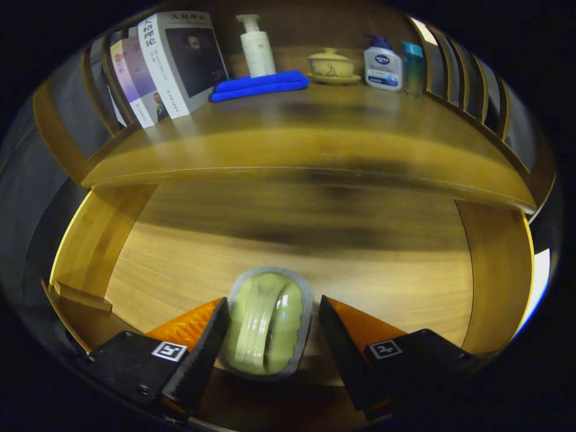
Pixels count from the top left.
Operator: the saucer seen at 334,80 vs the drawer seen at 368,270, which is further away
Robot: The saucer sits farther back.
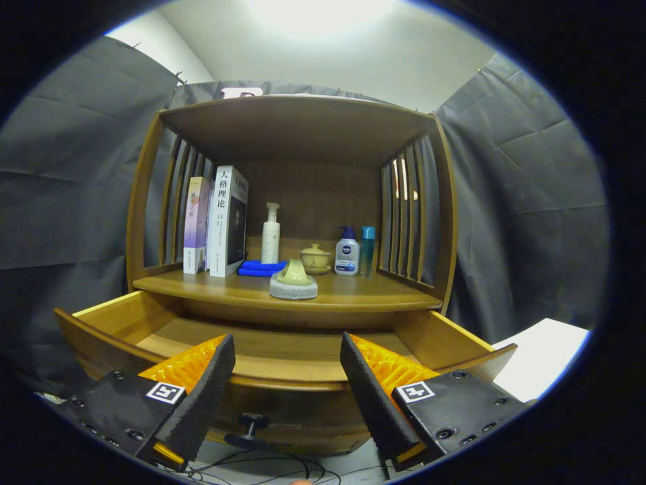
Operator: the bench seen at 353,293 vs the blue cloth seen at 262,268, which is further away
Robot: The blue cloth sits farther back.
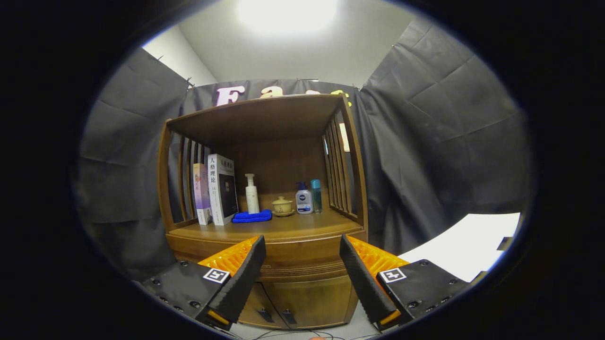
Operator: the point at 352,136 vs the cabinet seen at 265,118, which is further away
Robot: The cabinet seen at 265,118 sits farther back.
